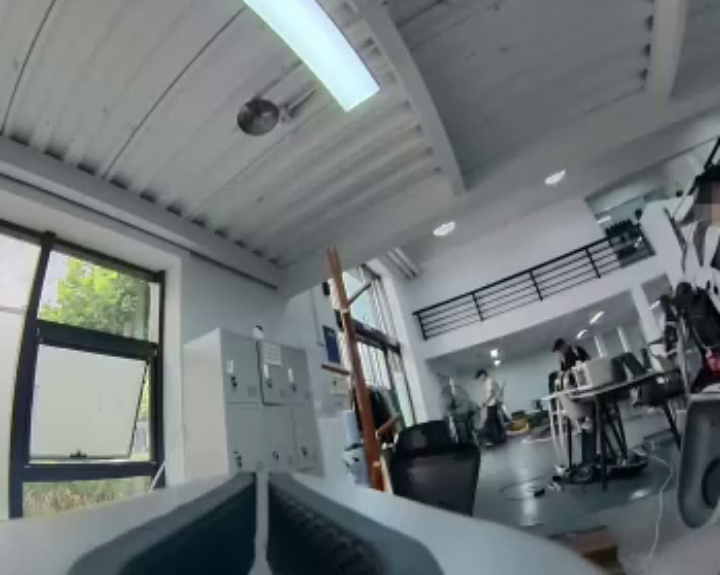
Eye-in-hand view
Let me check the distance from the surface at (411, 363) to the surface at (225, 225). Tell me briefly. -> Somewhere around 14.6 ft.
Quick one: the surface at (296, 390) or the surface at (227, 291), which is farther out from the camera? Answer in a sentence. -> It would be the surface at (227, 291).
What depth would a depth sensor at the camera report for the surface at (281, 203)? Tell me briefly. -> Looks like 7.9 ft.
